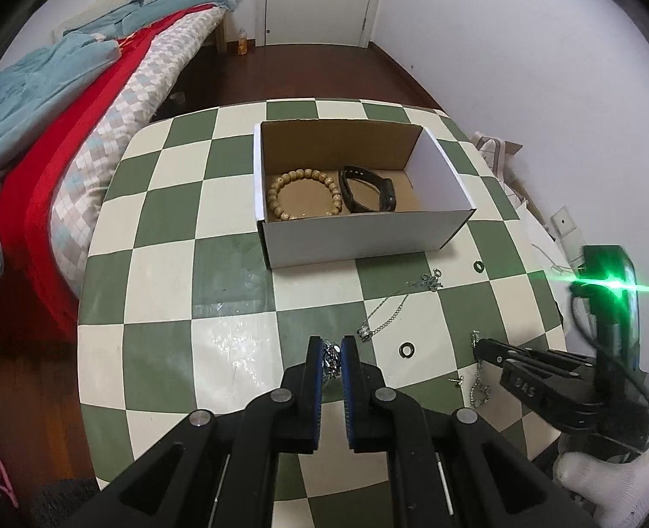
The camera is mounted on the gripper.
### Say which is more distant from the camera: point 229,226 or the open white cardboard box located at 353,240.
Point 229,226 sits farther back.

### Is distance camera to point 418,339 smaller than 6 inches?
No

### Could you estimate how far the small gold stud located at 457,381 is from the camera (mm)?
Roughly 199 millimeters.

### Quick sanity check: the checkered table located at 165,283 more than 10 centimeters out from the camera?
Yes

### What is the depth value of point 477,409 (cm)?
About 18.9 centimeters.

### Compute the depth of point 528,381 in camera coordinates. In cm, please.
Maybe 11.5 centimeters.

